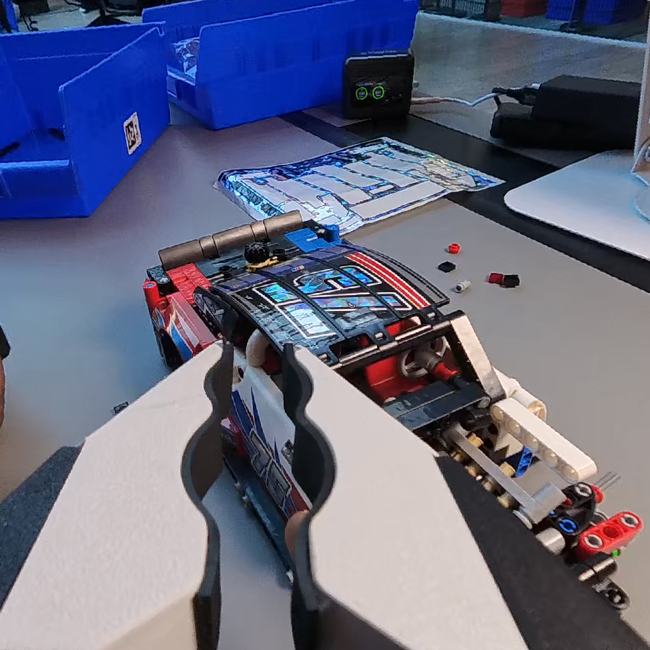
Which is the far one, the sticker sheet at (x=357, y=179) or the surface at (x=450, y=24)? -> the surface at (x=450, y=24)
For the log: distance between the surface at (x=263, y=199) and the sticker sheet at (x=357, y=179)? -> 84 mm
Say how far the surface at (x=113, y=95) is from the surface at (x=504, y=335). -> 406 mm
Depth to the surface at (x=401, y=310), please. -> 214 mm
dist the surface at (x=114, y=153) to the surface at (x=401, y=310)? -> 409 mm
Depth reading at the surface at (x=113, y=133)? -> 506 mm
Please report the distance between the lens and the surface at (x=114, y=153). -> 515 mm
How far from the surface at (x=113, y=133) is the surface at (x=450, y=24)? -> 5189 mm
